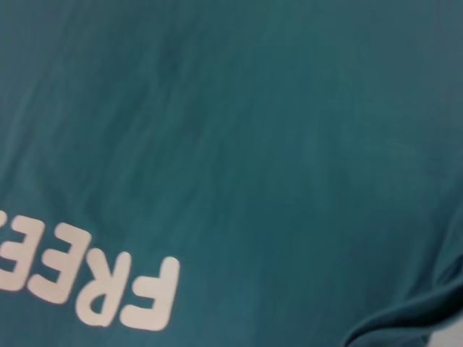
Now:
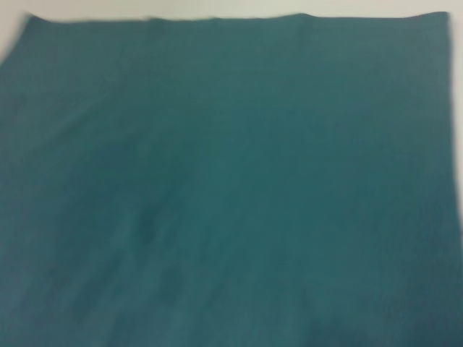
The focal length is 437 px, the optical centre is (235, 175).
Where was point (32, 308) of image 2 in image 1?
[94, 136]
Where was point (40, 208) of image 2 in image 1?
[89, 47]
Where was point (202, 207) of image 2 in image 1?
[242, 37]
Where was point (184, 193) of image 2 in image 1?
[224, 24]
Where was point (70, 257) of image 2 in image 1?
[121, 91]
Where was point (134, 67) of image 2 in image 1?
out of view
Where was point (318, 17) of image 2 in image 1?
out of view
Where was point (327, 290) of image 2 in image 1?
[365, 111]
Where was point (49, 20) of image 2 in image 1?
out of view
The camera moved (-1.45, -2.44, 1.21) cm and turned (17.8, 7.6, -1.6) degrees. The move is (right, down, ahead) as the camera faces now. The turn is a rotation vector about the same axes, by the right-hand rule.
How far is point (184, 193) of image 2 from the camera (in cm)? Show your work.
Same point in image 1: (224, 24)
Lens distortion: small
Corrected for the turn = (224, 24) rotated by (-17.8, -7.6, 1.6) degrees = (169, 164)
Shift in y = 164 - 193 = -29 px
Pixels from centre = 164 - 175 = -11 px
Depth = (focal length * move down - pixels from centre * move ahead) / shift = (437 * (-2.44) - (-11) * 1.21) / (-29) = (-1066.28 - (-13.31)) / (-29) = -1052.97 / (-29) = 36.3 cm
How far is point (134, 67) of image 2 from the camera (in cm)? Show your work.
Same point in image 1: out of view, so can't triangulate
Estimated depth: about 50.0 cm
